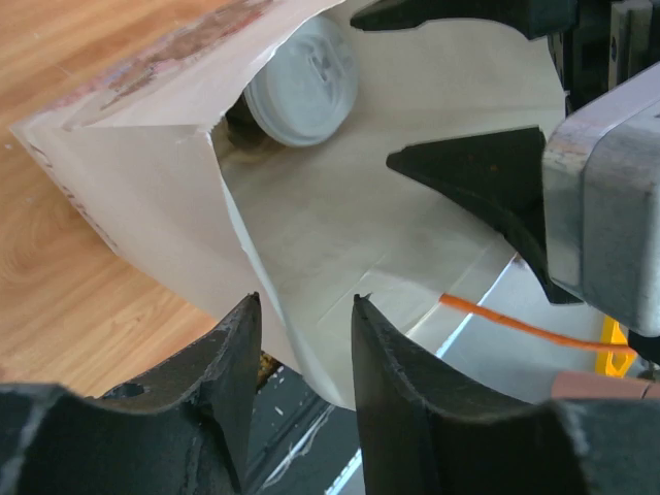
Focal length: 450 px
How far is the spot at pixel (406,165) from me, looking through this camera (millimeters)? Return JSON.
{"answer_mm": 230}
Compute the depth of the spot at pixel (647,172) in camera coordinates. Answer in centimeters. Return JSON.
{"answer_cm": 7.1}
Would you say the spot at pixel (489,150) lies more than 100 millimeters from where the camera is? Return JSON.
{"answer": true}
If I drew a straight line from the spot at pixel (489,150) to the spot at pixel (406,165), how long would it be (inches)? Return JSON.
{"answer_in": 1.6}
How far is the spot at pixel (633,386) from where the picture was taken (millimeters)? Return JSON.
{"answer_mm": 521}
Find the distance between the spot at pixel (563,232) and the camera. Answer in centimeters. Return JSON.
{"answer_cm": 9.1}
